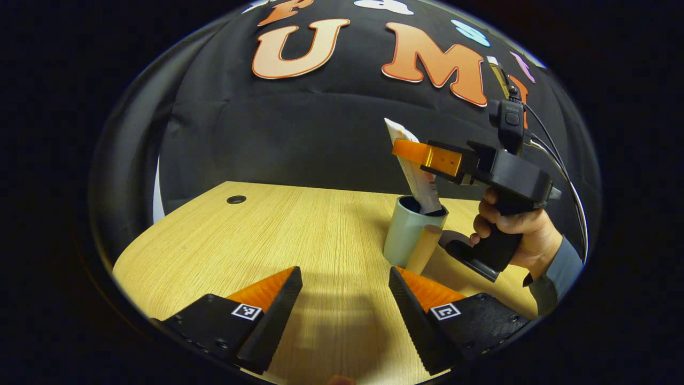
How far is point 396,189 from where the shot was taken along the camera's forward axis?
0.534m

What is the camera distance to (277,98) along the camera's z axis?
40.4cm

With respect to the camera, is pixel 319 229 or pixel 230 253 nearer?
pixel 230 253

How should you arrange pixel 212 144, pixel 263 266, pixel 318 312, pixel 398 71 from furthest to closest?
pixel 212 144
pixel 398 71
pixel 263 266
pixel 318 312

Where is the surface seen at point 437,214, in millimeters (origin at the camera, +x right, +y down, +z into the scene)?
(140, 31, 219)

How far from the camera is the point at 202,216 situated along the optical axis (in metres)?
0.312

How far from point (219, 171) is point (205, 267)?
47.1cm

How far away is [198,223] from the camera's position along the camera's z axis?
11.14 inches

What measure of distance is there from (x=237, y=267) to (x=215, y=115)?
22.77 inches

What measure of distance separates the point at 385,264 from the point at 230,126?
62.5 cm

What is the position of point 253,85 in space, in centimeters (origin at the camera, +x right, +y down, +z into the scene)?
(-28.0, -39.5, 37.7)

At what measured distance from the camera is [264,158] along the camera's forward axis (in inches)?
19.60

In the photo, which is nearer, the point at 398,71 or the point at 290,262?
the point at 290,262

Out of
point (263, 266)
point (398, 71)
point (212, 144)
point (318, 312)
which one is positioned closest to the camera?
point (318, 312)

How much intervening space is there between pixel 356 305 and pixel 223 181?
628mm

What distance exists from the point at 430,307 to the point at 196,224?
0.436 m

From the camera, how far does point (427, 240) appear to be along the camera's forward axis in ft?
0.558

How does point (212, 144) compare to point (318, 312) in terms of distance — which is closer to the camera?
point (318, 312)

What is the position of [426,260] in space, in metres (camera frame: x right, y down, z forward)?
(0.107, 0.093, 0.184)

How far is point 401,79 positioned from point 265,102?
15.99 inches

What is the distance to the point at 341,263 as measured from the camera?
0.250m

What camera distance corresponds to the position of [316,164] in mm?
505

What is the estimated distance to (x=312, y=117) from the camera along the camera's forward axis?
434 millimetres
